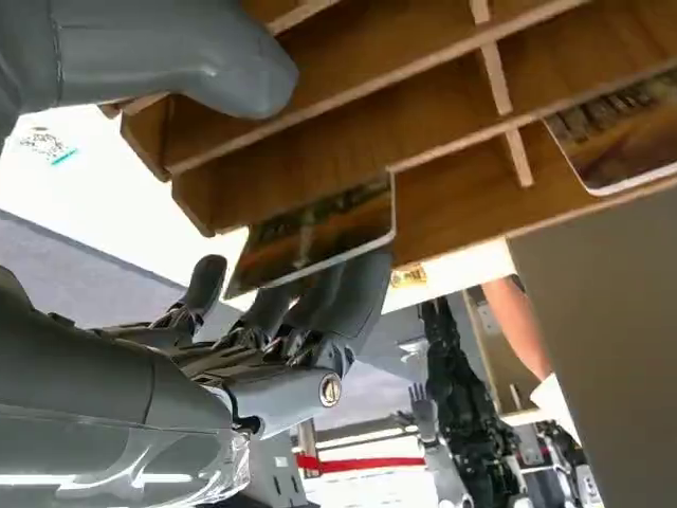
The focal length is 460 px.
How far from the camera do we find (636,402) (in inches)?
8.93

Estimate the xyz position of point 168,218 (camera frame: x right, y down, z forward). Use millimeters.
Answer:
(-134, -28, 351)

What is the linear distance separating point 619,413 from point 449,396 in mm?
1845

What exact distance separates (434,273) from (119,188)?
35.5 centimetres

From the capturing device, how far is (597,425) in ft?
0.750

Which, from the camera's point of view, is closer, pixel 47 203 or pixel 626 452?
pixel 626 452

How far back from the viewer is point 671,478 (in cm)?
20.5

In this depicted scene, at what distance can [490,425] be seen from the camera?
1.972 metres

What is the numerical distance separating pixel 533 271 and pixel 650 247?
0.197 ft

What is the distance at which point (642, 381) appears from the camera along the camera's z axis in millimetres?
231

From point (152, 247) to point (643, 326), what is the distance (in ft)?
1.144

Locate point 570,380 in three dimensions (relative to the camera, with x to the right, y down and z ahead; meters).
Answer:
(0.119, 0.066, 0.246)

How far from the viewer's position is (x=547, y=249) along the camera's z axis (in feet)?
0.978

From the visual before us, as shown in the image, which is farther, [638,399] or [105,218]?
[105,218]

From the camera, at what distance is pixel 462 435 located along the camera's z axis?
1.884m

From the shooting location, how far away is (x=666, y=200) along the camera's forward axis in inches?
11.05

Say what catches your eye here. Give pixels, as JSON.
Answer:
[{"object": "card", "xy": [315, 234]}]
